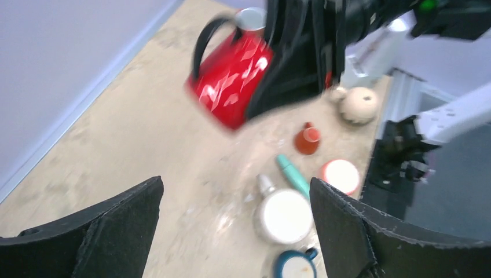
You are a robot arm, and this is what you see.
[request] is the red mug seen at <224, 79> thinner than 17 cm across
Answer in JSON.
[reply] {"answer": true}
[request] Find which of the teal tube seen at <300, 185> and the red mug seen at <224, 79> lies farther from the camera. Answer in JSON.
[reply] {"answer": "teal tube"}
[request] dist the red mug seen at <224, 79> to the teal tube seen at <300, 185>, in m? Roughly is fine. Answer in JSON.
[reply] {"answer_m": 0.39}
